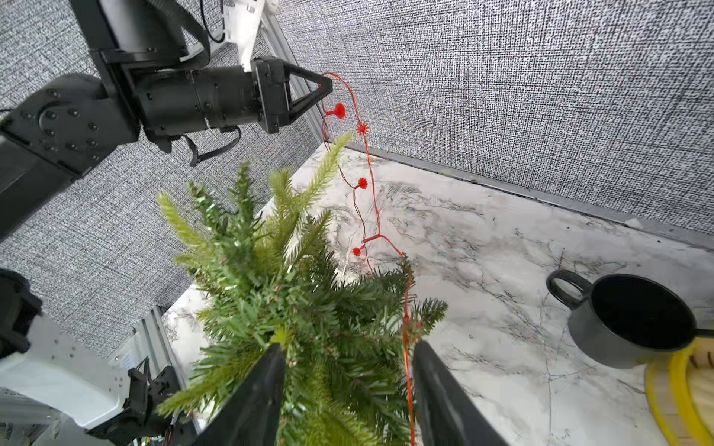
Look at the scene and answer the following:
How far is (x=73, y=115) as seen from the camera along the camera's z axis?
0.20 meters

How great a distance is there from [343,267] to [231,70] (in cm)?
42.4

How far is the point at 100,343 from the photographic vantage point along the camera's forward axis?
676 millimetres

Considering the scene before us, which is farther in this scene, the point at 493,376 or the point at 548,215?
the point at 548,215

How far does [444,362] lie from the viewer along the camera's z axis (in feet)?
1.31

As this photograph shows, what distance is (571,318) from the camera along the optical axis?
35.2 centimetres

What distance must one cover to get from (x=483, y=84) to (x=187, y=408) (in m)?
0.54

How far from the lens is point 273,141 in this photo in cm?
82.8

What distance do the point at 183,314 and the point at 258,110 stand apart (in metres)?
0.65

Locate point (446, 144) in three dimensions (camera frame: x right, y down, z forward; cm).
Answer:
(22.9, -15.8, 58.0)

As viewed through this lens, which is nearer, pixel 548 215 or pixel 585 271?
pixel 585 271

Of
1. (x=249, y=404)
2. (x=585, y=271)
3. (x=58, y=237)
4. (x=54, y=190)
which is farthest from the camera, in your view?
(x=58, y=237)

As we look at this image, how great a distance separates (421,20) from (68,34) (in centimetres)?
66.3

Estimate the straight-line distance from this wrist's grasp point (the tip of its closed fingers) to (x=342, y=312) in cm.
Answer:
13.2

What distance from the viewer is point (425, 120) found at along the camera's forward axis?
1.883ft

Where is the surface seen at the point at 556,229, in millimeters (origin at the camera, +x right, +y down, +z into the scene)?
(375, 21, 448)

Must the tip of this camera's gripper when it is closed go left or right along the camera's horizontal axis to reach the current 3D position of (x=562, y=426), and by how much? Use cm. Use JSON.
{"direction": "right", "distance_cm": 27.0}

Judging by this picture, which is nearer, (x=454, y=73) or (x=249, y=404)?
(x=249, y=404)

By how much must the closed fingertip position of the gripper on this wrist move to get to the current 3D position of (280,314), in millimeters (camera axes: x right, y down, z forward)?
(-47, 12, 77)

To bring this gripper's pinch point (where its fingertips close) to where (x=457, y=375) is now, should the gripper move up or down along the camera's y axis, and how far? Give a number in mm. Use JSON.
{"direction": "down", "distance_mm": 178}

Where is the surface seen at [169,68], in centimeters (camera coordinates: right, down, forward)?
(-16.1, -12.5, 22.5)

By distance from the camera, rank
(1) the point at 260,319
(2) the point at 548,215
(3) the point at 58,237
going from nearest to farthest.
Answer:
(1) the point at 260,319
(2) the point at 548,215
(3) the point at 58,237

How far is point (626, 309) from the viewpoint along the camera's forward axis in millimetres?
318

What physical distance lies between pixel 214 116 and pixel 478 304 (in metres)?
0.47

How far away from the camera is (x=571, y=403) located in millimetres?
324

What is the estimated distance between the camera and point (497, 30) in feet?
1.20

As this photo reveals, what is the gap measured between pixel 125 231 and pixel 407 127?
29.90 inches
